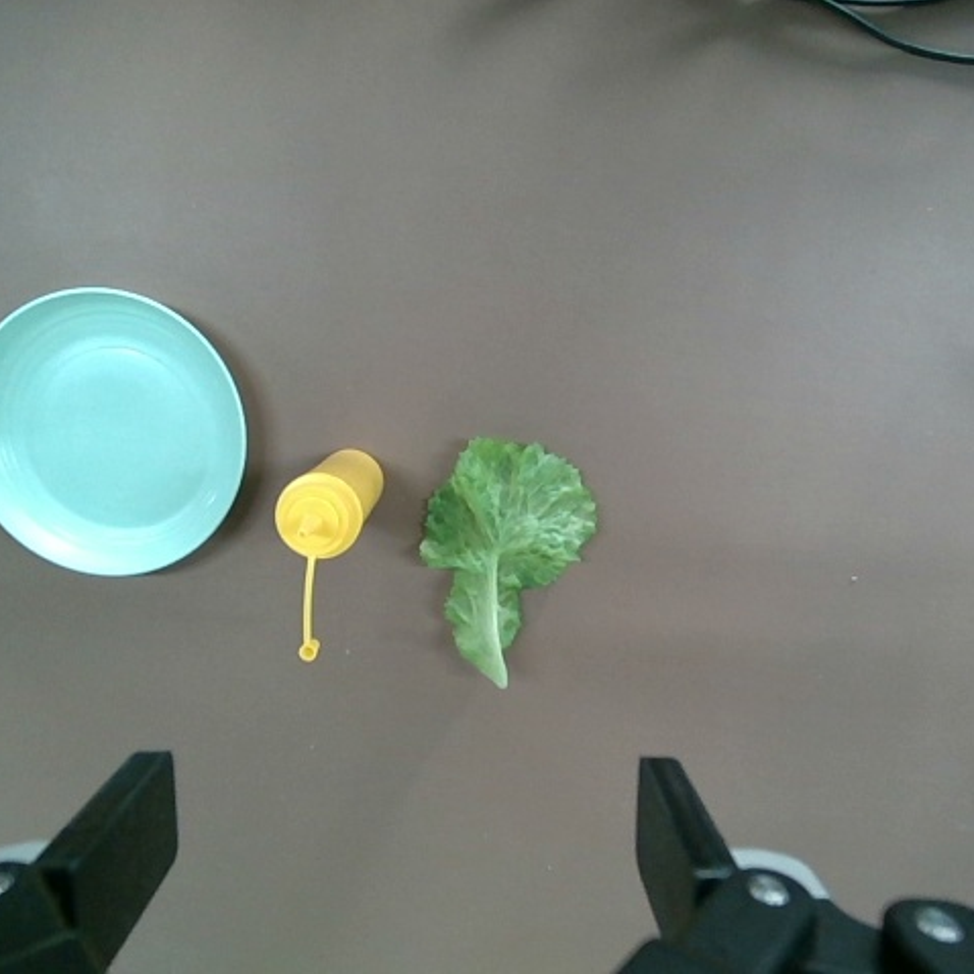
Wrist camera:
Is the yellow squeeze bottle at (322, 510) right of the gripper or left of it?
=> left
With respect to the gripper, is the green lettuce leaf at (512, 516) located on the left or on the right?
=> right
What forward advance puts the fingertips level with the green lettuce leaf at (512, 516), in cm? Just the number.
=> 39.4
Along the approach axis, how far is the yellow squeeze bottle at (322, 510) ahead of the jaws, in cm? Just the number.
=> 26.4
